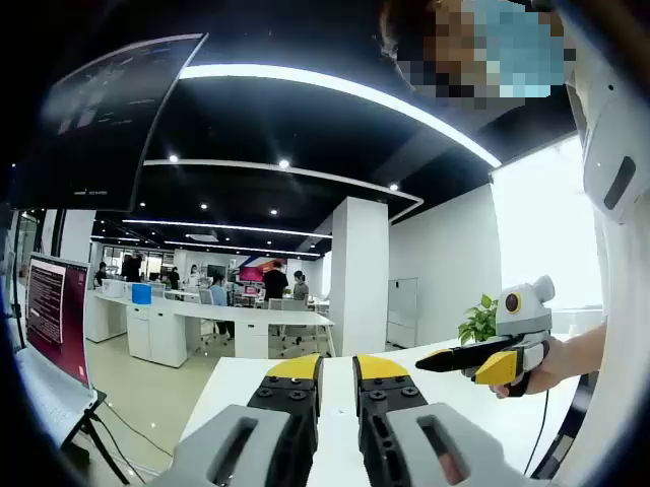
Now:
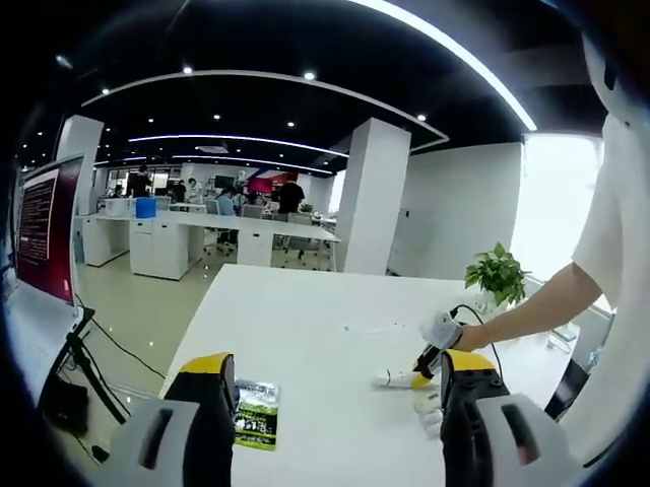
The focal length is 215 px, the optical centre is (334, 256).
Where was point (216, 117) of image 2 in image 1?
[204, 206]
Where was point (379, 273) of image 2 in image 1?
[377, 350]
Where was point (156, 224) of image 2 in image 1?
[153, 312]
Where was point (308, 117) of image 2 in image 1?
[289, 203]
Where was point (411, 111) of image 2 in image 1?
[383, 182]
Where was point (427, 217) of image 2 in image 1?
[416, 283]
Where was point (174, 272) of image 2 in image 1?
[173, 360]
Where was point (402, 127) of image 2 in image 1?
[378, 200]
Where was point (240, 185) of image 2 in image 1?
[232, 273]
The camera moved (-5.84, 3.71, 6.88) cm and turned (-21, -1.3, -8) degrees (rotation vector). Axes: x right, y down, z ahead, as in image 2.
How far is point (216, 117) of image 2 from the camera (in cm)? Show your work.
Match in image 1: (204, 206)
Lens distortion: too large to triangulate
Estimated depth: about 308.2 cm
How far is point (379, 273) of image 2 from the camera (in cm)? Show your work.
Match in image 1: (377, 350)
Lens distortion: too large to triangulate
Estimated depth: about 315.2 cm
